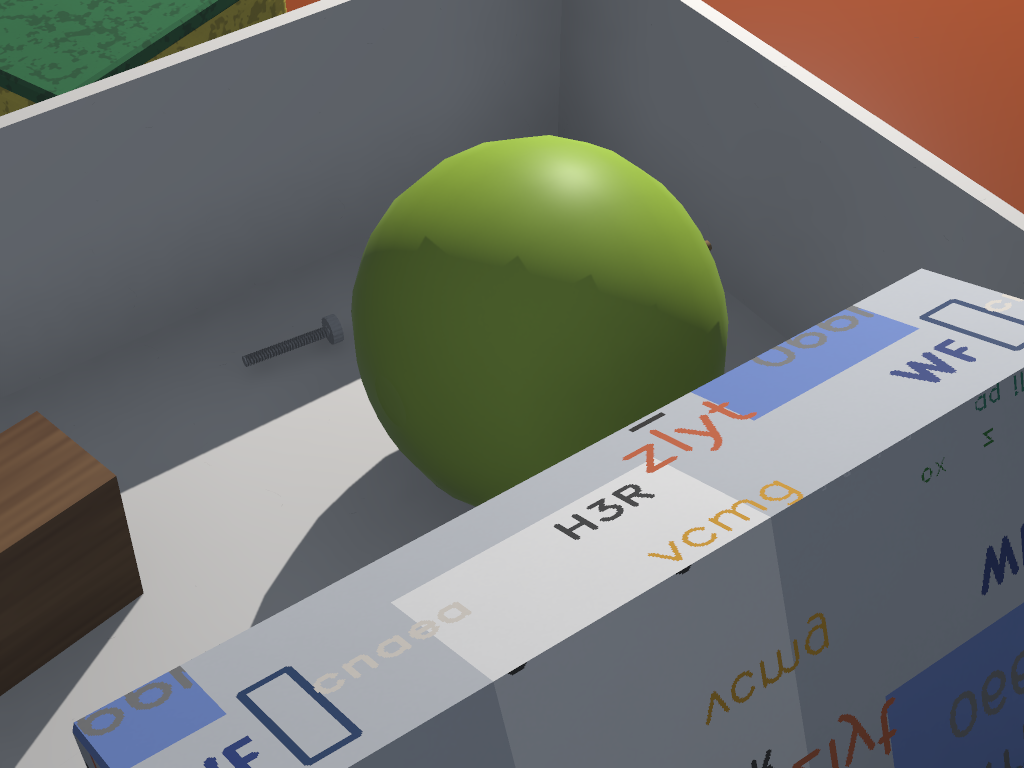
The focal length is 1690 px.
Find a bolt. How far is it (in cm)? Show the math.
Location: (325, 331)
Endpoints: (243, 362), (340, 326)
Size in the image = sqrt((340 - 243)^2 + (362 - 326)^2) = 103 px
Actual size ≈ 2.5 cm
Distance from the camera = focal length * actual size / size in the image = 1690 * 2.5 / 103 = 41.0 cm
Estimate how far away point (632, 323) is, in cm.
32.6
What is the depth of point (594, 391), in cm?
32.5
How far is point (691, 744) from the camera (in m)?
0.26
